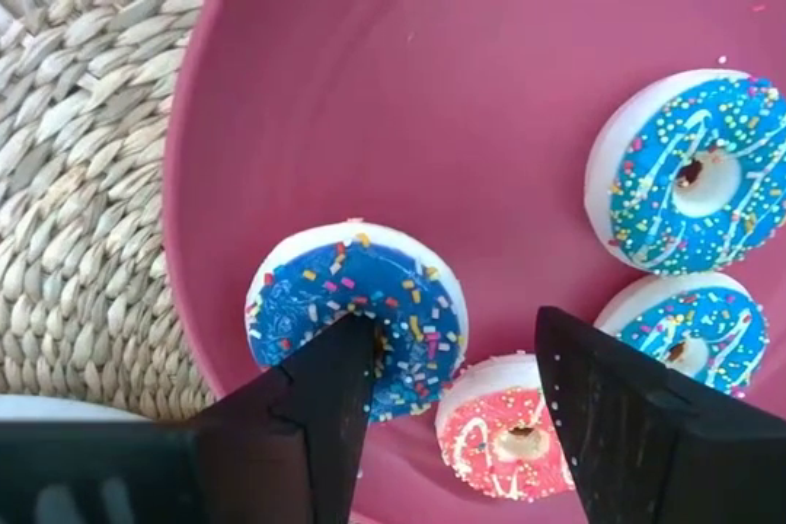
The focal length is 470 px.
Pick the item nearer the photo's right edge: the blue-iced donut @ (686, 220) or the red-pink donut @ (494, 427)?
the blue-iced donut
If a scanner read this picture from top to bottom, which of the blue-iced donut @ (686, 220) or the red-pink donut @ (494, 427) would get scanned last?
the red-pink donut
